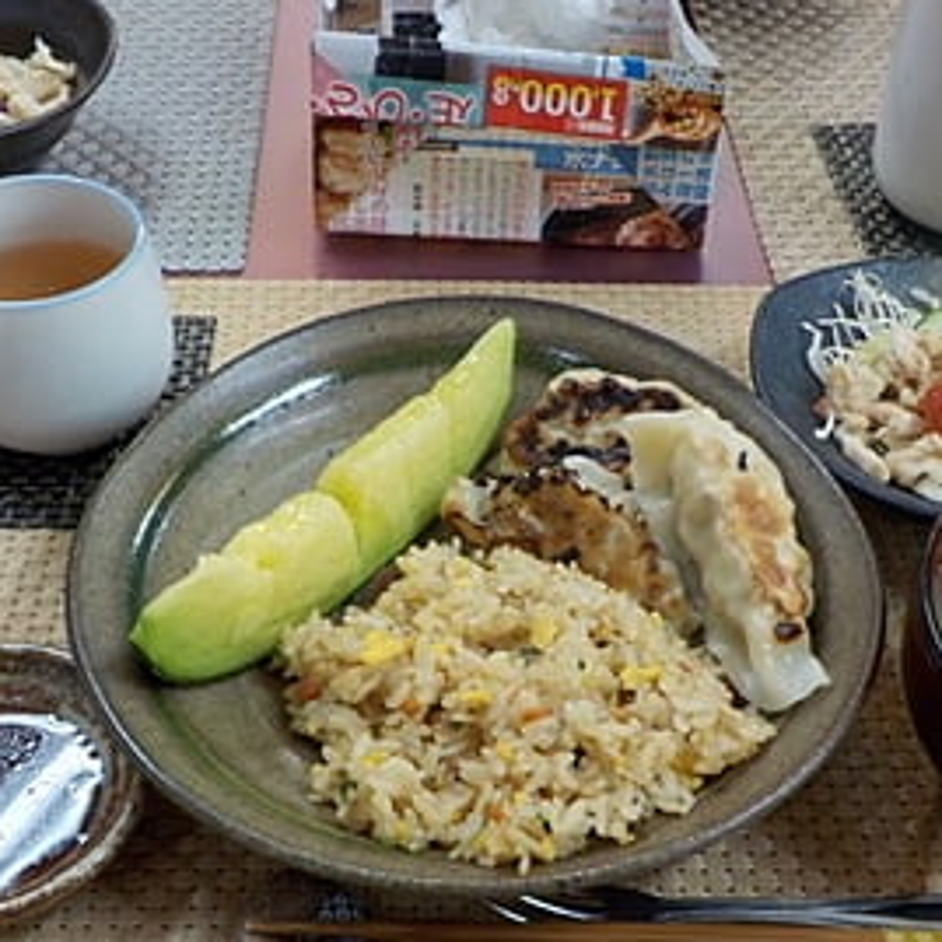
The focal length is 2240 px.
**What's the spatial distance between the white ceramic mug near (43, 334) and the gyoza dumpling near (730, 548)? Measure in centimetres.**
19.8 centimeters

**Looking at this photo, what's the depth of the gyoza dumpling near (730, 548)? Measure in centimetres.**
57.9 centimeters

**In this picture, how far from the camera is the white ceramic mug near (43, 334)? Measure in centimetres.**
61.8 centimeters

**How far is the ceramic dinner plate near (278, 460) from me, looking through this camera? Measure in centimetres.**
62.6 centimeters

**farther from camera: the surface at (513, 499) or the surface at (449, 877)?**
the surface at (513, 499)

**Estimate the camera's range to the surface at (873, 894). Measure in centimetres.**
55.3 centimeters

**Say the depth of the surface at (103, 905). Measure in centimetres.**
54.5 centimeters

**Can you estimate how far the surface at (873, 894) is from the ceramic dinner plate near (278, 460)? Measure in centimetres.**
20.3 centimeters

